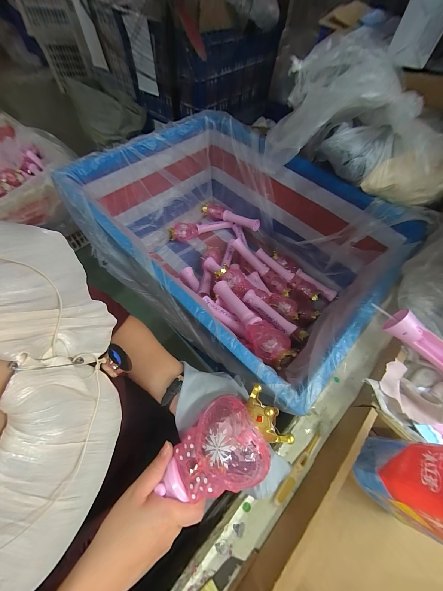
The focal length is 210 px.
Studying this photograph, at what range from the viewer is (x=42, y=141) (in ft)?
3.795

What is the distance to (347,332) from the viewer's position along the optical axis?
0.401m

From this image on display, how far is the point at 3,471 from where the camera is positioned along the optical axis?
0.162 metres

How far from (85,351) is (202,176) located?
2.918 feet

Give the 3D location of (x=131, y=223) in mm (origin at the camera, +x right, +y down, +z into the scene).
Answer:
(-346, -280, 828)

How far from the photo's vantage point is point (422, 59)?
463mm

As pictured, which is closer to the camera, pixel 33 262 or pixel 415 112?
pixel 33 262

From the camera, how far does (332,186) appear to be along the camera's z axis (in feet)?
2.140

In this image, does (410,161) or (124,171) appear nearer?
(410,161)

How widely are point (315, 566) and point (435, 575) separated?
0.515 feet

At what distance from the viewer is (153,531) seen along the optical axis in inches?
8.45

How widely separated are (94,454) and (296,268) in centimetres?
87.2

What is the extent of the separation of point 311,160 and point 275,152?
15.9cm

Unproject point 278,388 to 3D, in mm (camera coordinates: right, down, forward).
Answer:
(91, 150, 345)

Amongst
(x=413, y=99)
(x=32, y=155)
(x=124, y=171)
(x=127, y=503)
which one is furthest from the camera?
(x=32, y=155)

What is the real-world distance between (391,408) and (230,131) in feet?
3.055

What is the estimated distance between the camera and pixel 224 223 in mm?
1036

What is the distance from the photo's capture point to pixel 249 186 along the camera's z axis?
883 millimetres

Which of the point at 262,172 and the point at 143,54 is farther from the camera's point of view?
the point at 143,54

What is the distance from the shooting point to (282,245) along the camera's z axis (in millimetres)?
929

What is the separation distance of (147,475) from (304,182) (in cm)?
81.5

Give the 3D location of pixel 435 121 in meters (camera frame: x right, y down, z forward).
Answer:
(0.523, -0.425, 0.524)

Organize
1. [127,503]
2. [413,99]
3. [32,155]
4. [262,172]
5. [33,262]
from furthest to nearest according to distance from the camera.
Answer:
1. [32,155]
2. [262,172]
3. [413,99]
4. [127,503]
5. [33,262]
